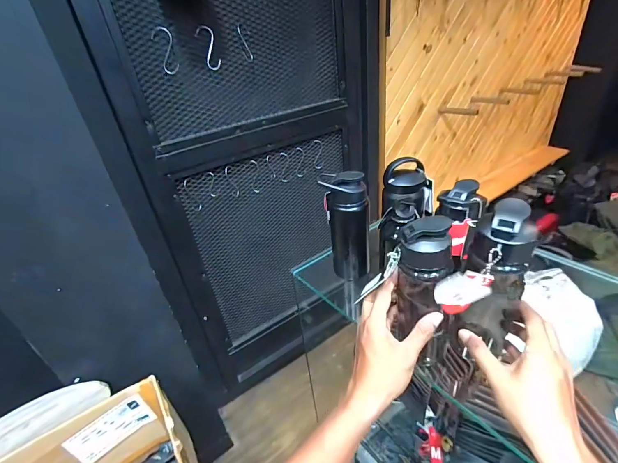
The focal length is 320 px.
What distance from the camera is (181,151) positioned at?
1.016 m

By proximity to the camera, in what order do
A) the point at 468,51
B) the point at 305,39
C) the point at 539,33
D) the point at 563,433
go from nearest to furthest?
the point at 563,433, the point at 305,39, the point at 468,51, the point at 539,33

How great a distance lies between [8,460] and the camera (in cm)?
81.2

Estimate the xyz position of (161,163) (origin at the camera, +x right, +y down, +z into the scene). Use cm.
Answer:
(-45.6, -20.9, 98.7)

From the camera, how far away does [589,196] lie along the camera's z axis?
2.112m

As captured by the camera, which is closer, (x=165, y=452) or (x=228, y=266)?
(x=165, y=452)

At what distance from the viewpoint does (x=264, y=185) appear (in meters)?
1.245

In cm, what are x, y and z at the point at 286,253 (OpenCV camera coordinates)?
(-10.4, 9.8, 145.7)

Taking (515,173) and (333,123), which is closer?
(333,123)

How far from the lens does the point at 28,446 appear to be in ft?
2.734

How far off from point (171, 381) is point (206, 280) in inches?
14.17

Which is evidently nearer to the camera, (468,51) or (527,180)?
(468,51)

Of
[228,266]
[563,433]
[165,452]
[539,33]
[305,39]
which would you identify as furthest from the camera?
[539,33]

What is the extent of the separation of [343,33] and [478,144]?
121.2cm

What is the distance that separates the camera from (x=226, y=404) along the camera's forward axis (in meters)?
1.601

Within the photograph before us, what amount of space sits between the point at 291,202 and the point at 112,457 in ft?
3.390

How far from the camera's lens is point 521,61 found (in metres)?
1.910

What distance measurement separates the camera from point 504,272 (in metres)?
0.348

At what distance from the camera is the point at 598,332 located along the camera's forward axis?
1413 millimetres

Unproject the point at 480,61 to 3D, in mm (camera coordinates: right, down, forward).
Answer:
(909, -898, 1688)

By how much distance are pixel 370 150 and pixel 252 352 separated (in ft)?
3.654

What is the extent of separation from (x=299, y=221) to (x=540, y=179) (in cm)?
197.9

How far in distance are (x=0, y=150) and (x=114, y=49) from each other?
1.172ft
